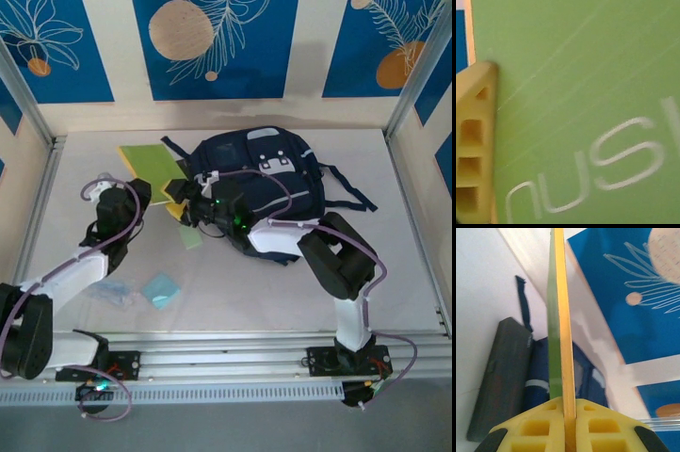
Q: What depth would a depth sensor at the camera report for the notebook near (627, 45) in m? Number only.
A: 0.08
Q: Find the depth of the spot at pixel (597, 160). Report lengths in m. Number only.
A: 0.09
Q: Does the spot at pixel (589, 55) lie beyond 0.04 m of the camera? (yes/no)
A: yes
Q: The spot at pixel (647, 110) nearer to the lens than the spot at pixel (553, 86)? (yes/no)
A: yes
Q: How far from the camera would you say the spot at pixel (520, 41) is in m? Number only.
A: 0.12
